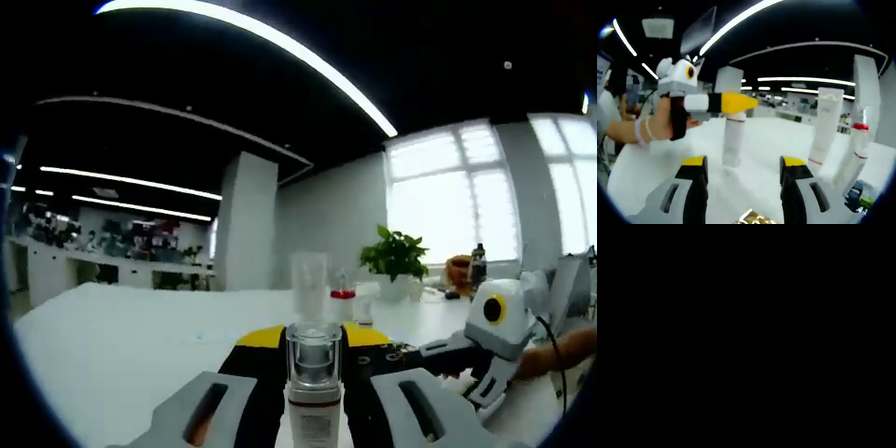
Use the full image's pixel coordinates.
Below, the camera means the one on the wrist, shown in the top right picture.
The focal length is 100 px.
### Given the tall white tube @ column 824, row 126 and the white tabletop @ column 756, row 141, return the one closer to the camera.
The tall white tube

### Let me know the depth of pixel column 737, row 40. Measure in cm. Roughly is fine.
Roughly 269 centimetres

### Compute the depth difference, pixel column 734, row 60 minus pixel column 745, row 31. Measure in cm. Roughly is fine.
Roughly 173 centimetres

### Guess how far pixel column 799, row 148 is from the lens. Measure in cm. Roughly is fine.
Roughly 30 centimetres

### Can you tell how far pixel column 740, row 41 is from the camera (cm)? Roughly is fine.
Roughly 273 centimetres

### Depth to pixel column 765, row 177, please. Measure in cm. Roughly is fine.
Roughly 16 centimetres

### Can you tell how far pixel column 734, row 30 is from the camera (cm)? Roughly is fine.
Roughly 222 centimetres

